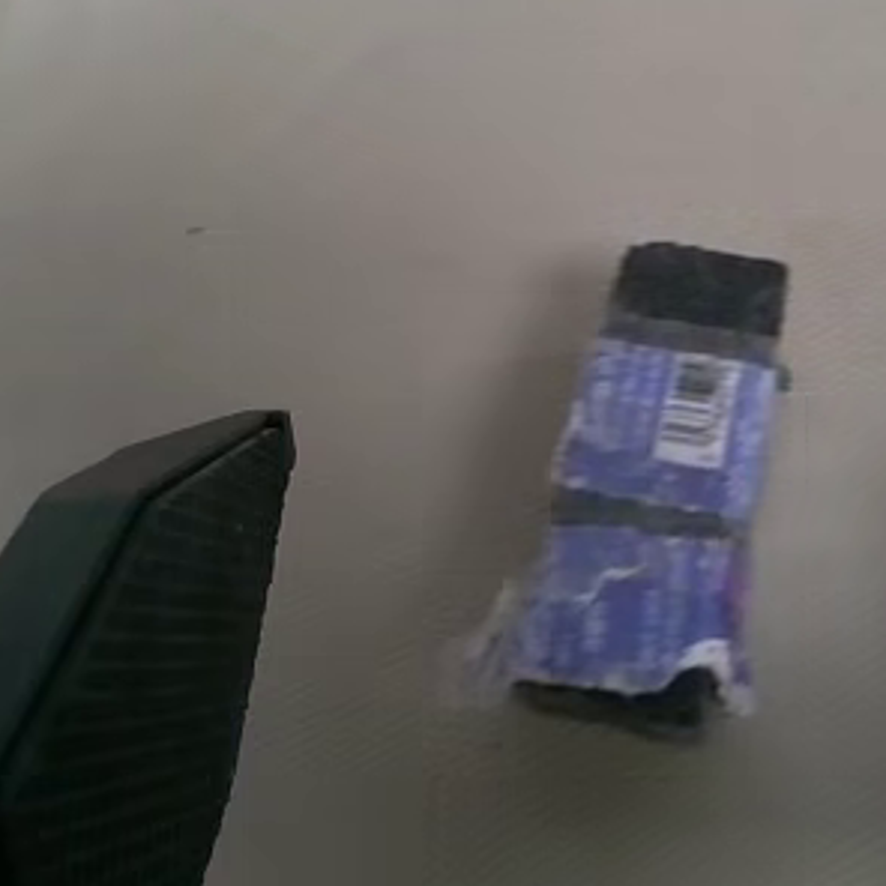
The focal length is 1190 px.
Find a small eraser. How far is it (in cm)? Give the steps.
Location: (663, 477)
Edges: (601, 720), (683, 248)
Apparent span = √((683 − 601)² + (720 − 248)²) = 479 px
Actual span ≈ 4.1 cm
Distance = focal length × actual span ÷ apparent span = 1190 × 4.1 ÷ 479 = 10.2 cm
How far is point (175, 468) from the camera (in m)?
0.080
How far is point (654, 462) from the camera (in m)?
0.097
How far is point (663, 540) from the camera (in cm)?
9.3
